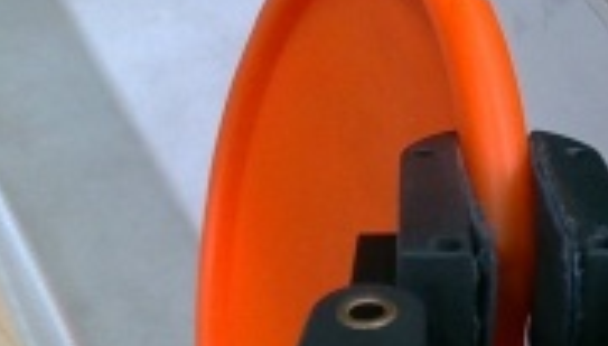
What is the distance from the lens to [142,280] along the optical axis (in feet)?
1.338

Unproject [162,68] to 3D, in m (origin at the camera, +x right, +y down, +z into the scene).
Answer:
(-0.082, -0.063, 0.459)

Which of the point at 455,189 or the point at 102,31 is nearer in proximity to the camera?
the point at 455,189

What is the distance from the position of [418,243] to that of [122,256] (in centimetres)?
35.1

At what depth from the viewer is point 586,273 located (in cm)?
7.3

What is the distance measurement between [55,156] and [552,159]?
372mm

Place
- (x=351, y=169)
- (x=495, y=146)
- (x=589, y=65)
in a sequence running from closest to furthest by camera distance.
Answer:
(x=495, y=146), (x=351, y=169), (x=589, y=65)

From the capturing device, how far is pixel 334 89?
20.4cm

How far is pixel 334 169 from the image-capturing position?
0.674 ft

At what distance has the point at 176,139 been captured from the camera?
0.442 m

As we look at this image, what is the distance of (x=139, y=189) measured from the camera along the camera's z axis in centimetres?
42.7

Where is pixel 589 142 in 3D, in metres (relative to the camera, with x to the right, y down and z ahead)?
(0.155, -0.016, 0.379)

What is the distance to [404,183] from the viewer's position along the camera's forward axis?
3.67 inches

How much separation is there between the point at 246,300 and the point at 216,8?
0.915ft

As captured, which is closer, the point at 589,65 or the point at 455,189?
the point at 455,189

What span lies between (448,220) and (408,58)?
0.313 feet

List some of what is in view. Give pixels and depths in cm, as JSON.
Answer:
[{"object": "orange plate", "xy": [347, 206], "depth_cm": 19.9}]

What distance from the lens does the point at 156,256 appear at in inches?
16.28
